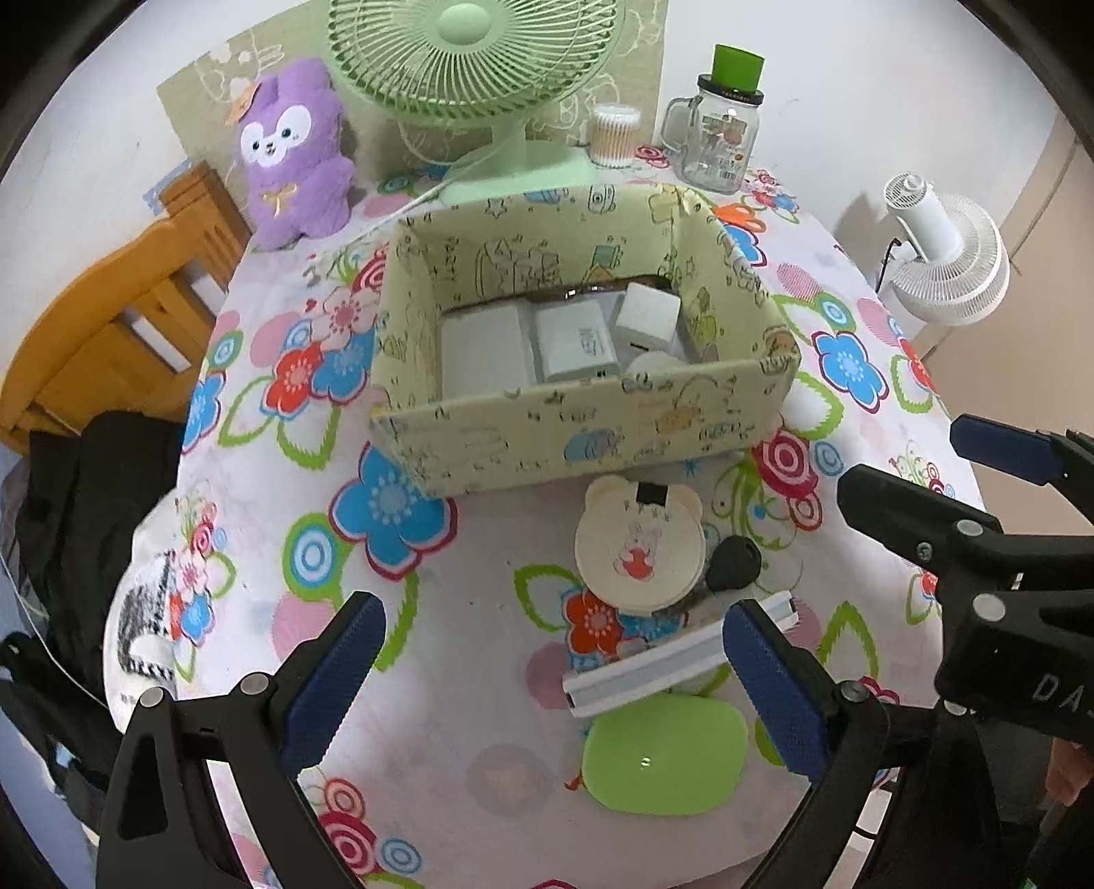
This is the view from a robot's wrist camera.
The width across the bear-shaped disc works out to 76 mm.
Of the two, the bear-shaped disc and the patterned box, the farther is the bear-shaped disc.
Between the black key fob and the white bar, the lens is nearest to the white bar.
